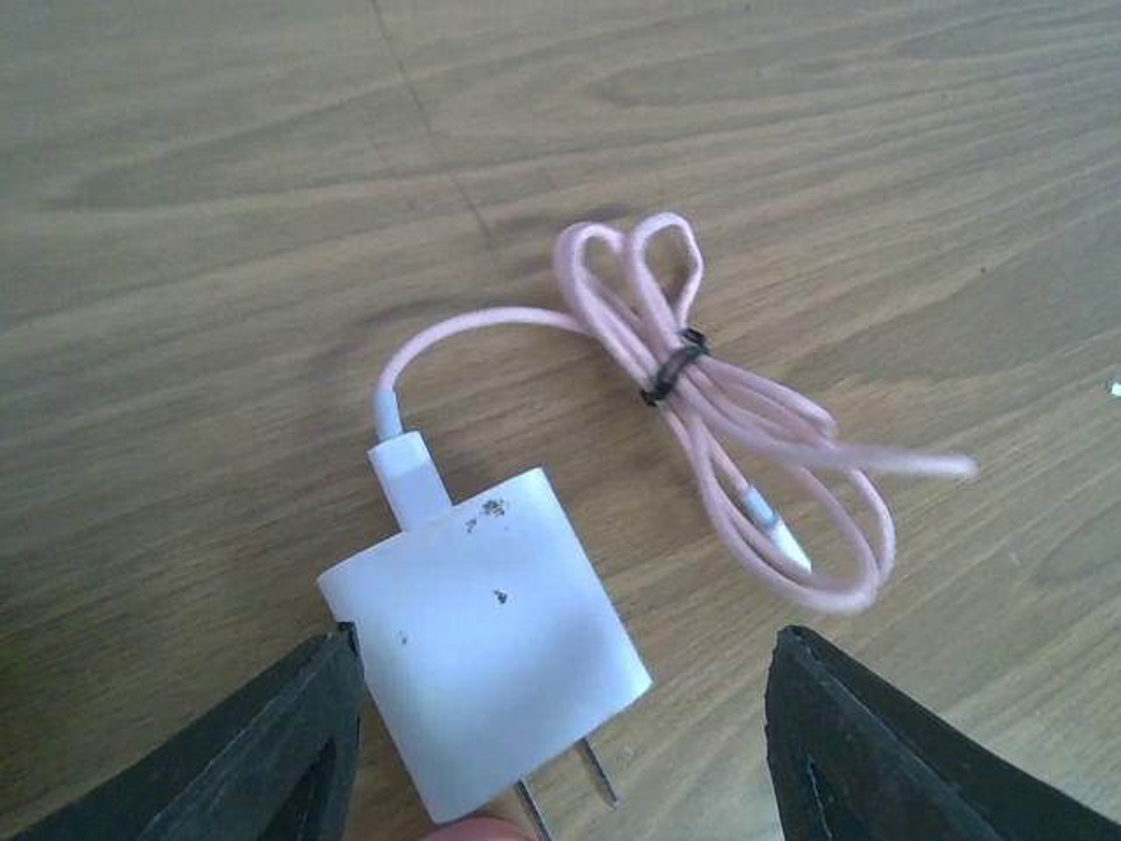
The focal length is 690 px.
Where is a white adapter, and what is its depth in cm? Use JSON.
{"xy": [500, 656], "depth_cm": 10.7}
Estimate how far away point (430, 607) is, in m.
0.107
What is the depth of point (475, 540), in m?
0.111
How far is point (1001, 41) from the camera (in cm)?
24.4
